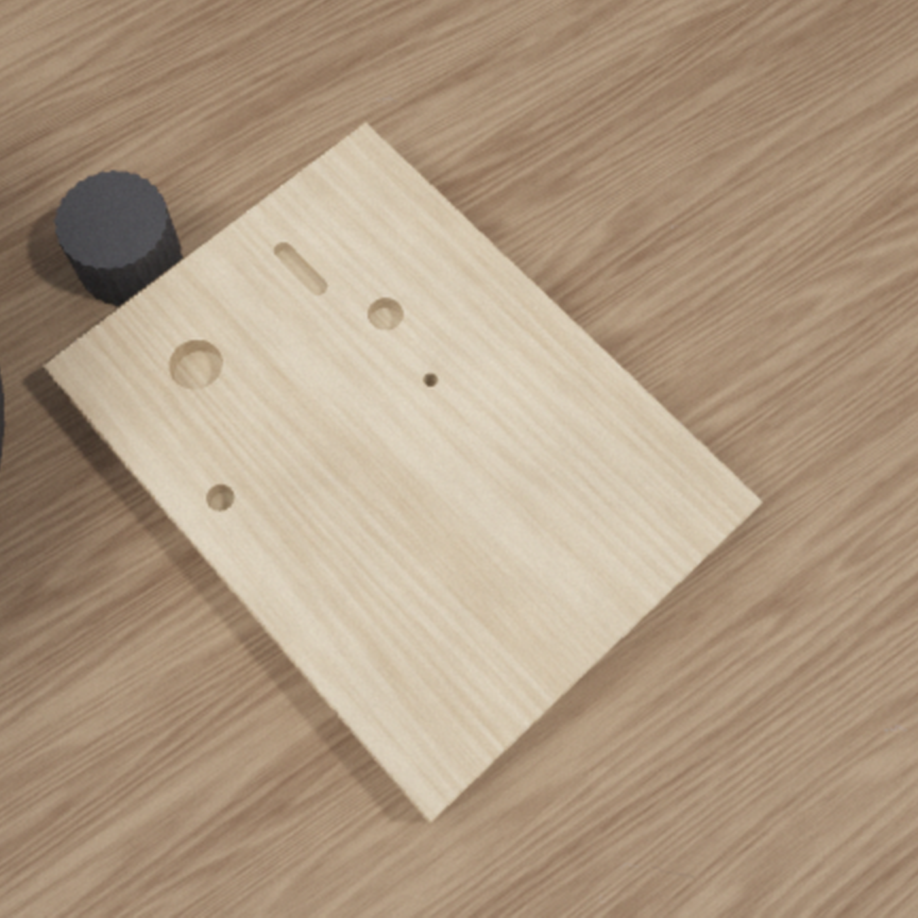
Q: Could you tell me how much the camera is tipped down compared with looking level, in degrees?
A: 72
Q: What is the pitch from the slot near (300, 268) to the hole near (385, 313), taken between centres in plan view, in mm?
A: 31
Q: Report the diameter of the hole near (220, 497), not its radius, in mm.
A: 8
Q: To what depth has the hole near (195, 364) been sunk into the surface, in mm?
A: 9
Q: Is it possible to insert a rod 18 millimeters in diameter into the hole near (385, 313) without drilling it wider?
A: No.
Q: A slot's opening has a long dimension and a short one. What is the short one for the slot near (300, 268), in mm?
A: 6
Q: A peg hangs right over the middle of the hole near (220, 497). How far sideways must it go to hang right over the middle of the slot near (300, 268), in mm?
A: 78
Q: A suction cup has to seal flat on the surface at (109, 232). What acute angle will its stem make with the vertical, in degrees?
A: 0
